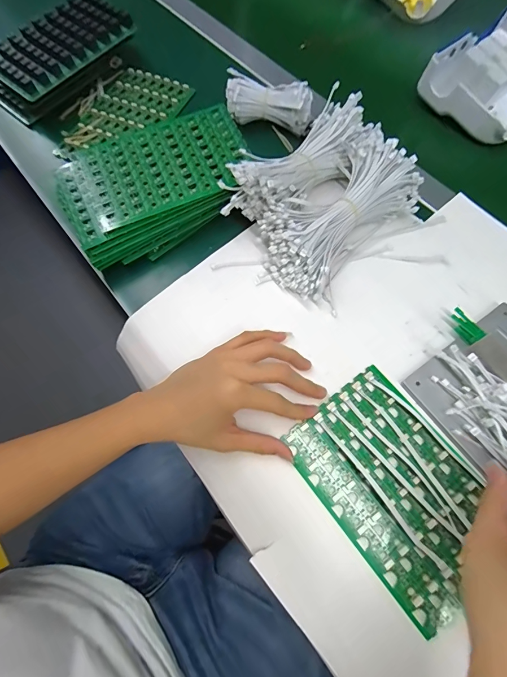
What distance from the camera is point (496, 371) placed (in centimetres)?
31.8

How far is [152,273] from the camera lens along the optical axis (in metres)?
0.438

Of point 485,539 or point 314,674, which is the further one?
point 314,674

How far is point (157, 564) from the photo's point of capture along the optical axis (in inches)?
17.04

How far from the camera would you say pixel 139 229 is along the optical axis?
1.263 feet

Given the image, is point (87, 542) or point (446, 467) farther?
point (87, 542)

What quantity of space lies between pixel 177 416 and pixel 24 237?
5.797 ft

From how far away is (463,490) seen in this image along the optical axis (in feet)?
0.993

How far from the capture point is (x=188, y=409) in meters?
0.300

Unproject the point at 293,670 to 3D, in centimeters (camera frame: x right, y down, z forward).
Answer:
(4.3, 35.7, 38.0)

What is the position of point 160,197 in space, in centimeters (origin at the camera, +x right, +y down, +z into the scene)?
(-10.2, -15.4, 38.5)

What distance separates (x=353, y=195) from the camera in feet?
1.233

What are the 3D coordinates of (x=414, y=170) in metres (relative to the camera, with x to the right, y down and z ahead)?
(0.167, -0.174, 0.367)

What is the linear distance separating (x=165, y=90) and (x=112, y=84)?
80mm

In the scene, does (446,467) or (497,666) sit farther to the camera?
(446,467)

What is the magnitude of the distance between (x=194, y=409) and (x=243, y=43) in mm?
731

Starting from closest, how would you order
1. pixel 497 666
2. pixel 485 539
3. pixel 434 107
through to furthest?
1. pixel 497 666
2. pixel 485 539
3. pixel 434 107

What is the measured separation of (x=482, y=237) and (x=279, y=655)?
510mm

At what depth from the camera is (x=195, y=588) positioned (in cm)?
43.6

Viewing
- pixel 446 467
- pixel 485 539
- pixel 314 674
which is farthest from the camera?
pixel 314 674

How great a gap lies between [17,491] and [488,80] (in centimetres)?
65.7

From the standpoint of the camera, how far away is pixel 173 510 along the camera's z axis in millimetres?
484

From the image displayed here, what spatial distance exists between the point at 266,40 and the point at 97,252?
1.130m
